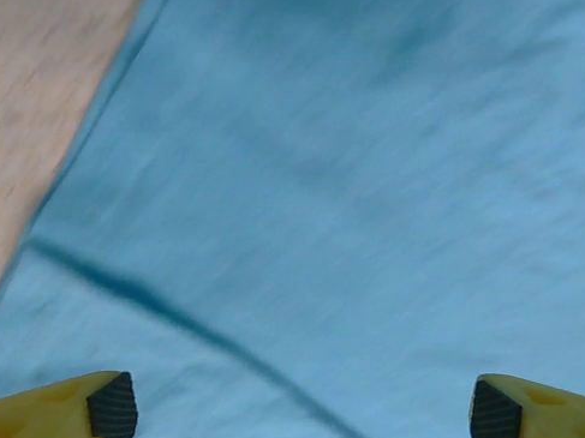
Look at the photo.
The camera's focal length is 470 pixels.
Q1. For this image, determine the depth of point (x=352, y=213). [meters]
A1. That's 0.197 m.

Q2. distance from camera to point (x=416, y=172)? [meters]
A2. It's roughly 0.198 m from the lens.

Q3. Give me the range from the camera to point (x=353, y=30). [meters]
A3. It's about 0.183 m away.

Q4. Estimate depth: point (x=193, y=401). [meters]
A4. Around 0.202 m.

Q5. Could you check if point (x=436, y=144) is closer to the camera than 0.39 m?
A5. Yes.

